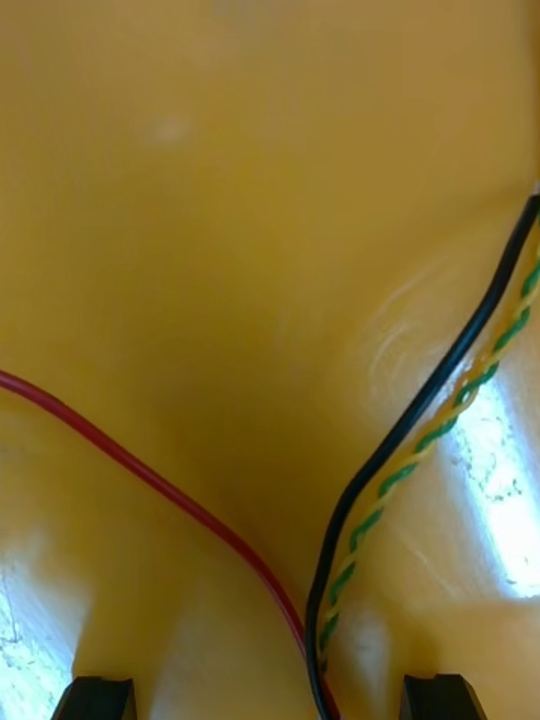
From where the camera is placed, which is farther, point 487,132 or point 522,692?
point 522,692

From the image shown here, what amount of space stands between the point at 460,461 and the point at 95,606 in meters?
0.061

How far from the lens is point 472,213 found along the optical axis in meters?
0.079

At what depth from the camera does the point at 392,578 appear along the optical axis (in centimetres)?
9.4

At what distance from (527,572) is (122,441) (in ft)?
0.224

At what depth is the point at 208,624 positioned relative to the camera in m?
0.094

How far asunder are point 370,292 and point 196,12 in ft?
0.128

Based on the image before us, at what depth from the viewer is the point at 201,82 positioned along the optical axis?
7.3cm

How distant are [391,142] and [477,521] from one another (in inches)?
2.26

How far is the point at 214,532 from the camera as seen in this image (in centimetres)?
8.9

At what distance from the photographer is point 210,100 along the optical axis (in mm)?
73

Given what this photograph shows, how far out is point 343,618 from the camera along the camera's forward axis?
95 mm

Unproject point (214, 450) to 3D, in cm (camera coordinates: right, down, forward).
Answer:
(-0.8, 1.3, 8.5)

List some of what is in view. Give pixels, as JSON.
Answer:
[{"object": "black cable", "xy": [417, 418]}]

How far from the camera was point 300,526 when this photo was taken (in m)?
0.090

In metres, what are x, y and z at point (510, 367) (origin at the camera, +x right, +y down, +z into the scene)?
(0.034, 0.001, 0.085)

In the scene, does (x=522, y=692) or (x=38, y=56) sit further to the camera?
(x=522, y=692)
